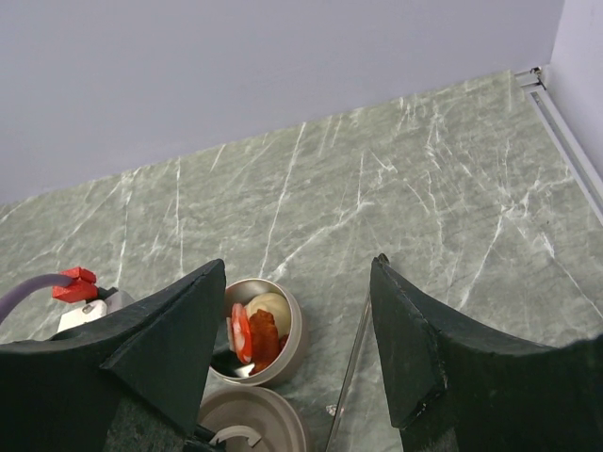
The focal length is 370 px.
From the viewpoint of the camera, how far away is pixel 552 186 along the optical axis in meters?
0.43

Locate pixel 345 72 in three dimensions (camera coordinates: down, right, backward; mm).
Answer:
(-229, 56, -560)

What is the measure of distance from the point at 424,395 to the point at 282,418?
28.7cm

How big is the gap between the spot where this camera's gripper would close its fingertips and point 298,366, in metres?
0.28

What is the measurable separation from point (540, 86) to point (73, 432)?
641 mm

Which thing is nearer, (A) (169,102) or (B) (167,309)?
(B) (167,309)

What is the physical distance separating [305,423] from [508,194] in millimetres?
345

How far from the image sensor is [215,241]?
0.54 metres

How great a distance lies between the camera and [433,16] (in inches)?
19.46

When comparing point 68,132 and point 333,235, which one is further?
point 68,132

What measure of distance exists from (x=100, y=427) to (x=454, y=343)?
0.07 metres

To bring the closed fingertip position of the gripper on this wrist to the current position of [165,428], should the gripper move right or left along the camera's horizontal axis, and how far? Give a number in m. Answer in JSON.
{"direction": "left", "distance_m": 0.030}

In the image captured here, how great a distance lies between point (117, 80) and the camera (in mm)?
563

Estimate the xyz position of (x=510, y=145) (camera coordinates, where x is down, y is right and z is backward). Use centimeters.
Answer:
(-10.3, 26.4, -48.1)

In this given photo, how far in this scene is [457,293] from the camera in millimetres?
400

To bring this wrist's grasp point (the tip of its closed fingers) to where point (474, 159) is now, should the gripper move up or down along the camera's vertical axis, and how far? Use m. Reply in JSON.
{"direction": "up", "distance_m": 0.103}

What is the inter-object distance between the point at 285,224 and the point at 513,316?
298 millimetres

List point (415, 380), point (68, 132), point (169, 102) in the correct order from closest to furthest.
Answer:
point (415, 380), point (169, 102), point (68, 132)

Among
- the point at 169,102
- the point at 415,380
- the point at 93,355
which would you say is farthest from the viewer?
the point at 169,102

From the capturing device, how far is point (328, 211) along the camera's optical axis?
1.677 ft

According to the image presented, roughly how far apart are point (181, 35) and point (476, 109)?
43.0 centimetres

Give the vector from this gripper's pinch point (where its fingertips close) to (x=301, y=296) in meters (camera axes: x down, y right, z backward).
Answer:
(0.070, -0.003, -0.304)

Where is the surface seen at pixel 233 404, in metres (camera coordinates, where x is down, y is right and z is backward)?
(0.170, -0.071, -0.346)

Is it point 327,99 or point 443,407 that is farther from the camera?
point 327,99

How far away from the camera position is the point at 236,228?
1.783 feet

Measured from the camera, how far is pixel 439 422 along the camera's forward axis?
72 millimetres

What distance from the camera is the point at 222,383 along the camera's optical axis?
0.42 m
